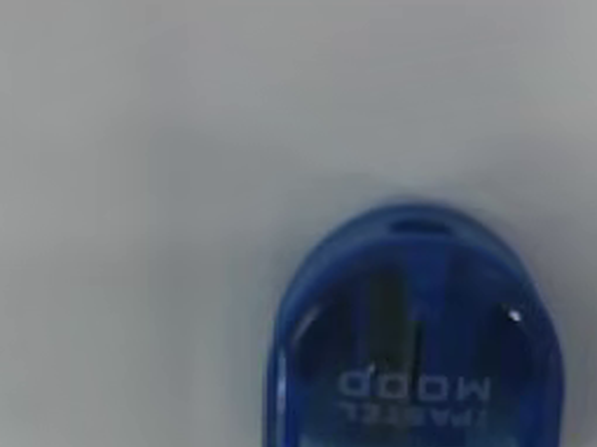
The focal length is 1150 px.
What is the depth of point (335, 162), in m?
0.144
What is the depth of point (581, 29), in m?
0.138
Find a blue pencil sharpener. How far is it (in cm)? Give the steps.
Location: (417, 389)
Opposite edges: (267, 362), (562, 378)
Size in the image = sqrt((562 - 267)^2 + (378 - 362)^2) = 295 px
Real size: about 3.5 cm
Depth = focal length * real size / size in the image = 1150 * 3.5 / 295 = 13.6 cm
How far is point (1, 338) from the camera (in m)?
0.152
